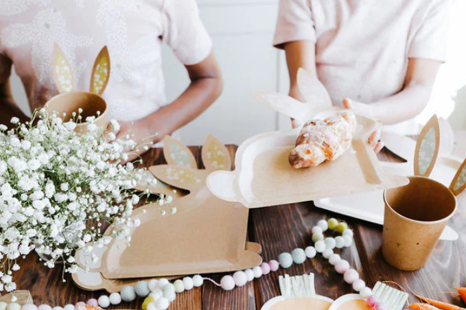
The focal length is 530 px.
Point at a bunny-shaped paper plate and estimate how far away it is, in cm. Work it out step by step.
Location: (289, 181)
Opposite edges: (208, 178), (371, 145)
Apparent size = √((371 - 208)² + (178 - 145)²) = 166 px
Actual size ≈ 19.6 cm
Depth = focal length · actual size / apparent size = 530 · 19.6 / 166 = 62.6 cm
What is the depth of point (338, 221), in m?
0.689
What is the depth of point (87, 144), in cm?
56.4
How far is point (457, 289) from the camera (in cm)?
60.5
